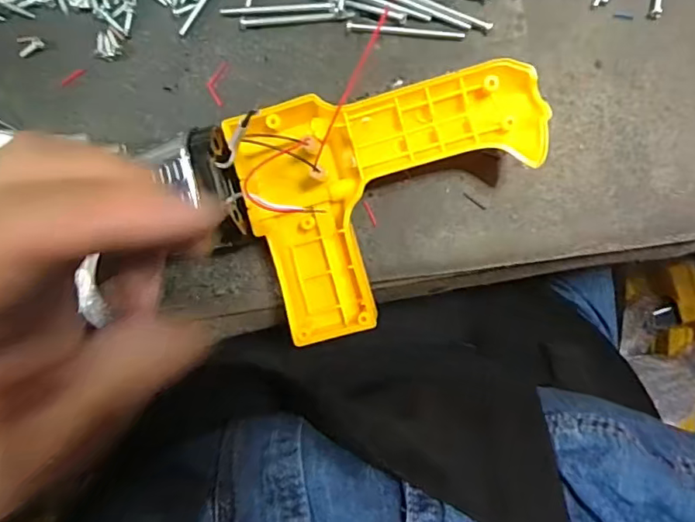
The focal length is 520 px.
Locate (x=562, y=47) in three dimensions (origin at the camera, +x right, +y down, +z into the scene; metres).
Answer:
(0.116, -0.115, 0.277)

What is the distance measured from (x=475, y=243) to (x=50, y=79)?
0.25 meters

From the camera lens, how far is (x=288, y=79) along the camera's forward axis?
10.98 inches

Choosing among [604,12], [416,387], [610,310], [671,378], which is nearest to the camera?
[416,387]

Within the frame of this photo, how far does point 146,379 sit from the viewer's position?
140 mm

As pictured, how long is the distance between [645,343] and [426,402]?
88.8 cm

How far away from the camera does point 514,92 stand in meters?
0.25

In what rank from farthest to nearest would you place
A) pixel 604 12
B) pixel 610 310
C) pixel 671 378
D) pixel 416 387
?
pixel 671 378 → pixel 610 310 → pixel 604 12 → pixel 416 387

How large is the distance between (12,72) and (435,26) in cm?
23.2

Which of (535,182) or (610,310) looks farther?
(610,310)

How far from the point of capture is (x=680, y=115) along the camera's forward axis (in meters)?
0.28

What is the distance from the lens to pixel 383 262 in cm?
28.4

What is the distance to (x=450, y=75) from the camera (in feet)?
0.80

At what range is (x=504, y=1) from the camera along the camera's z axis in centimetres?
27.6

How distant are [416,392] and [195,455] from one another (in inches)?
4.31

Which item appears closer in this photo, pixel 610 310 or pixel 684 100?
pixel 684 100

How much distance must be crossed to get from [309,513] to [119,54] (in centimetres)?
25.0

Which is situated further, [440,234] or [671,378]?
[671,378]

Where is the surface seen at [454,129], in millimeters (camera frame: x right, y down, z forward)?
(52, -64, 251)

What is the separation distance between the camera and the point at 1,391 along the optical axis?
128 mm

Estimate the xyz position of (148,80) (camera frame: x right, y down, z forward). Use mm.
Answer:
(-110, -101, 288)

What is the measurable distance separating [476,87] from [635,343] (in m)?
0.88

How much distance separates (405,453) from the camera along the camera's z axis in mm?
207
